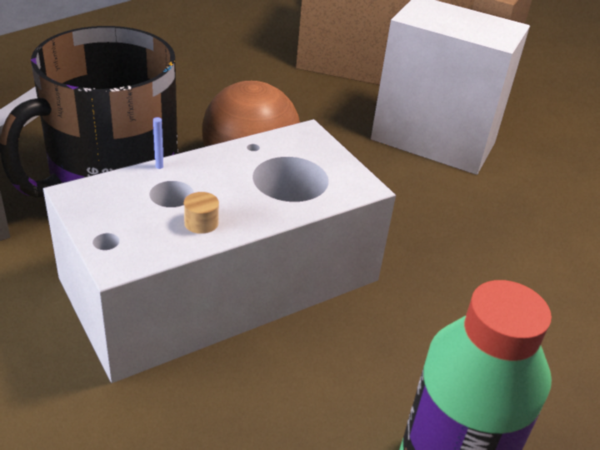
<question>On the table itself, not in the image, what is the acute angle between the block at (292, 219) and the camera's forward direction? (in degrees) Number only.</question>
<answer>55</answer>
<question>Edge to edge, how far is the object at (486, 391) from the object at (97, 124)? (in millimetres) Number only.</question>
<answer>216</answer>
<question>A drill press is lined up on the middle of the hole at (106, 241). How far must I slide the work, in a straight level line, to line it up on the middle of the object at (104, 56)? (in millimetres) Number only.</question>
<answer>133</answer>
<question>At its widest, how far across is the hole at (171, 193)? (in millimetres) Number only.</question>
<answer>23</answer>
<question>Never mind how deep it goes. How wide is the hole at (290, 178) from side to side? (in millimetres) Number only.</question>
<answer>42</answer>
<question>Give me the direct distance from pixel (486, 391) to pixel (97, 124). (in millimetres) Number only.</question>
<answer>260</answer>
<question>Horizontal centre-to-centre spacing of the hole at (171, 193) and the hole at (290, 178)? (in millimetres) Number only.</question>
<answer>66</answer>
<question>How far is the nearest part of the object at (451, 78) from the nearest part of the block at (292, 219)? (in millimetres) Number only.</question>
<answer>97</answer>
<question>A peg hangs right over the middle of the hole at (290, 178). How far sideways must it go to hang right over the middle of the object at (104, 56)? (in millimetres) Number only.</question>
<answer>133</answer>
